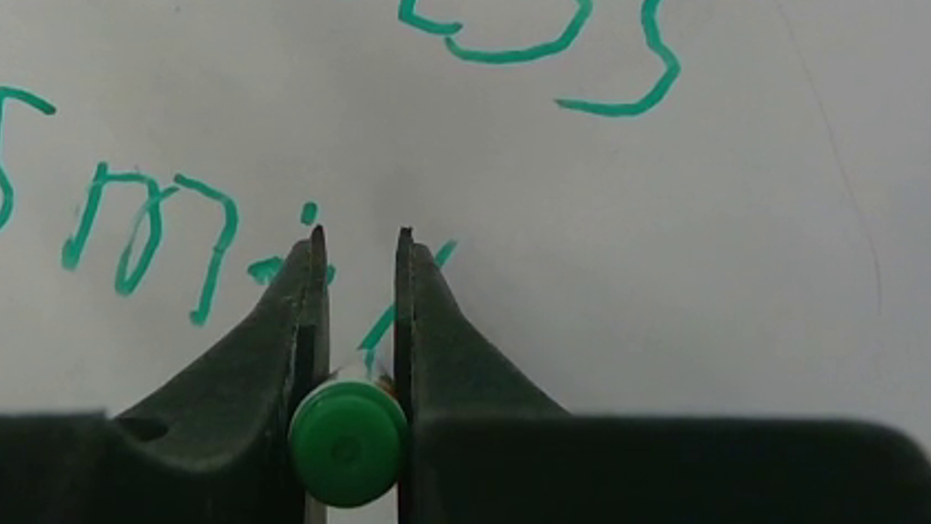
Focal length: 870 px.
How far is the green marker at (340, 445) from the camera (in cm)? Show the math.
Actual span: about 1.1 cm
Opposite edges: (299, 474), (399, 405)
Span in pixels = sqrt((399 - 299)^2 + (474 - 405)^2) = 121 px
Distance from the camera = focal length * actual span / span in pixels = 870 * 1.1 / 121 = 7.9 cm
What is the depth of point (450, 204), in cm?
18.9
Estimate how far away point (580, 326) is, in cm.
19.4
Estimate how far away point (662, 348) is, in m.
0.193
